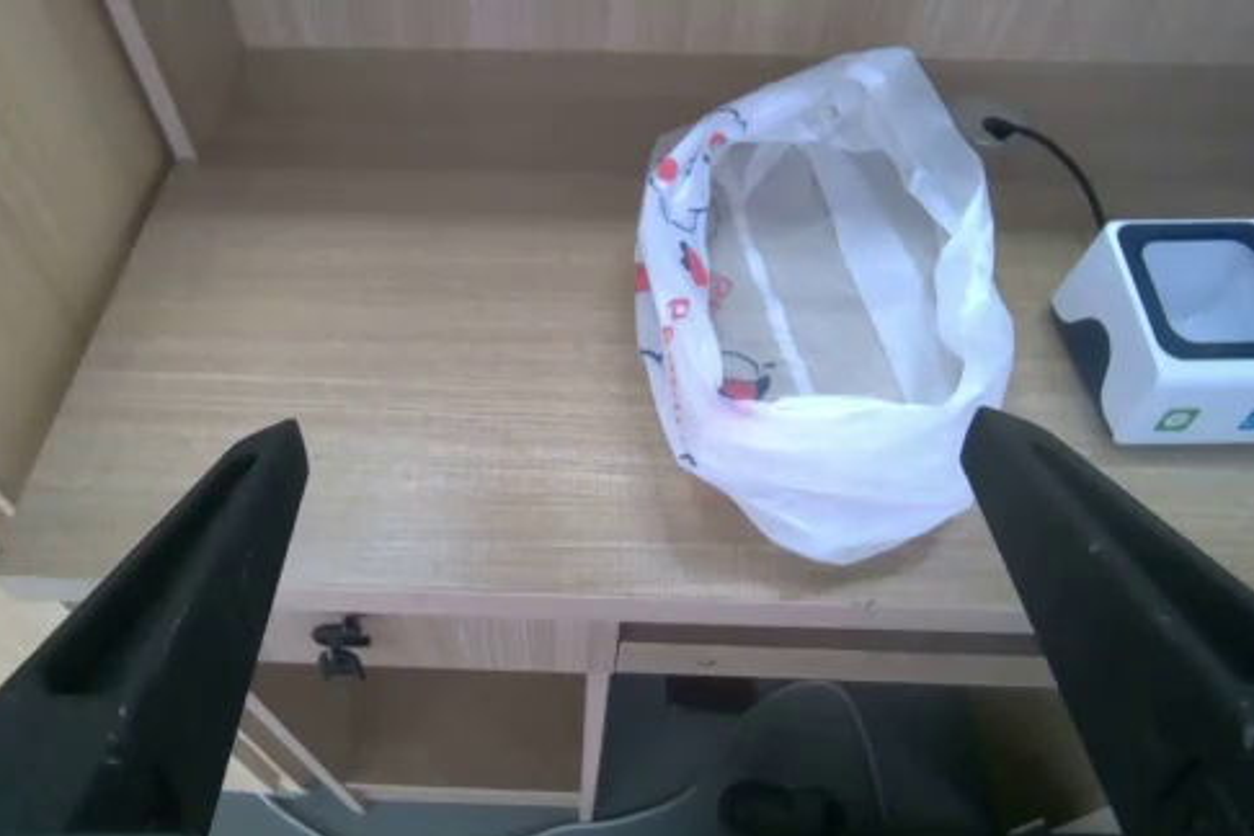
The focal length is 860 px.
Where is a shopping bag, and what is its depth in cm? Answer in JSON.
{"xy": [837, 285], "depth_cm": 52.9}
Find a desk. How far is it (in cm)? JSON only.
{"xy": [372, 388], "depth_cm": 48.6}
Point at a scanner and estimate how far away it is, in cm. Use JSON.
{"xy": [1193, 326], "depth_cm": 43.7}
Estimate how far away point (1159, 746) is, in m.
0.086
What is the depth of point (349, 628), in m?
0.456
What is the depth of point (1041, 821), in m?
0.935
